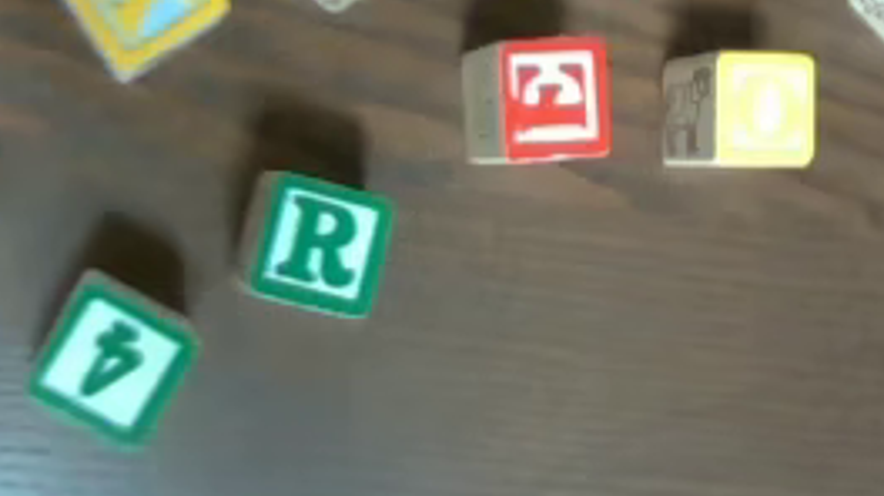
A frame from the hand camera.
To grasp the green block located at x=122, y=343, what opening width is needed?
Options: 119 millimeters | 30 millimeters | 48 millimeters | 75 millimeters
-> 30 millimeters
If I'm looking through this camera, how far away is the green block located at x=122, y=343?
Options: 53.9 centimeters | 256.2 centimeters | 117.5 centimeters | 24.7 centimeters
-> 24.7 centimeters
